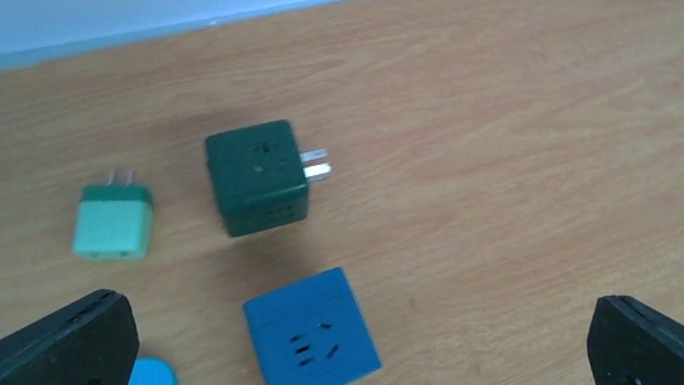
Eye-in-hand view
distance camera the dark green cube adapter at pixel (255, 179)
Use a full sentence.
The range from the camera to the dark green cube adapter at pixel (255, 179) is 302 mm.
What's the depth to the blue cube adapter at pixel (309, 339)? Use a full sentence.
The image puts the blue cube adapter at pixel (309, 339) at a depth of 258 mm.
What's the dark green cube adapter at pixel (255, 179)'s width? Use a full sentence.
Width-wise, the dark green cube adapter at pixel (255, 179) comes in at 56 mm.
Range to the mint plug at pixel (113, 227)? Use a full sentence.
The mint plug at pixel (113, 227) sits 309 mm from the camera.
